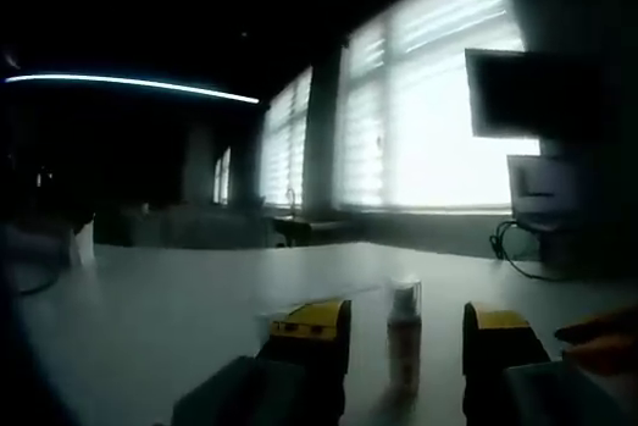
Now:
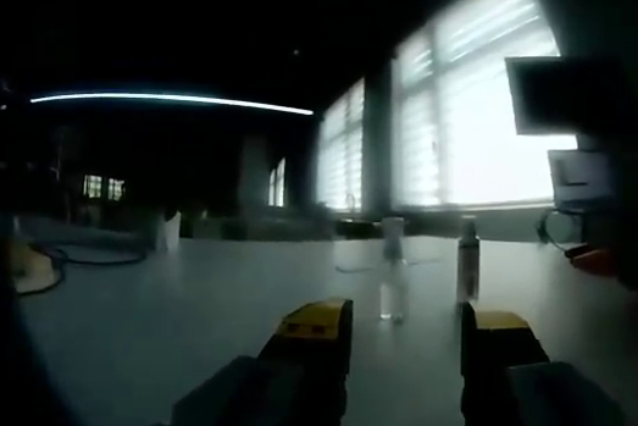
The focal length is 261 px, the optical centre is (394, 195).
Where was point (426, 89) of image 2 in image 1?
[375, 80]
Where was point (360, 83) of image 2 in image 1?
[308, 71]
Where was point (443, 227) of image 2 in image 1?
[385, 231]
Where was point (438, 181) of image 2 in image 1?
[382, 179]
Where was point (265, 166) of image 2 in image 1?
[209, 156]
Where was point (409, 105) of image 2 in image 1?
[356, 97]
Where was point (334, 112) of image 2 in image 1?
[280, 101]
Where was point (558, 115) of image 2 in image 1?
[520, 116]
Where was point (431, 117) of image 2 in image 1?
[378, 111]
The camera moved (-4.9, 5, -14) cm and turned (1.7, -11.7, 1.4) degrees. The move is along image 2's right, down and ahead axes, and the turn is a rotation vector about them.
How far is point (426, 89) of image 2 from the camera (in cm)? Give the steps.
Same point in image 1: (375, 80)
Lens distortion: too large to triangulate
Depth by eye ≈ 223.5 cm
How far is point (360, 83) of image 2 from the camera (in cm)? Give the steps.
Same point in image 1: (308, 71)
Lens distortion: too large to triangulate
Depth by eye ≈ 330.0 cm
